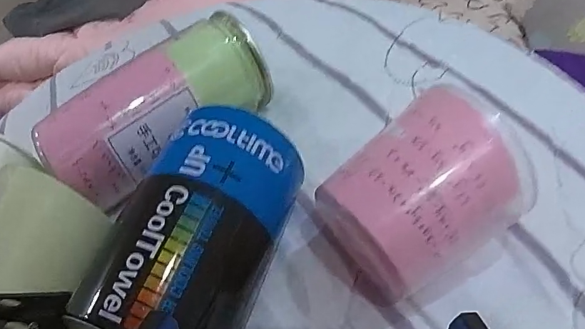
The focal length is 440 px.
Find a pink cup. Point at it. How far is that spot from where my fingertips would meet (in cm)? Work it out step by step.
Where the fingertips would meet: pixel (315, 327), depth ≈ 12.9 cm
Pink cup: pixel (425, 187), depth ≈ 14.8 cm
Ahead = object depth - fingertip depth = 14.8 - 12.9 = 1.9 cm
Right of the fingertips ≈ 3.8 cm
Down from the fingertips ≈ -4.3 cm
Total distance = √(ahead² + right² + down²) = √(1.9² + 3.8² + (-4.3)²) = 6.0 cm
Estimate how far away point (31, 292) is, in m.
0.15
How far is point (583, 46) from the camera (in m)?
0.76
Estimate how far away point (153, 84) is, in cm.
21.3
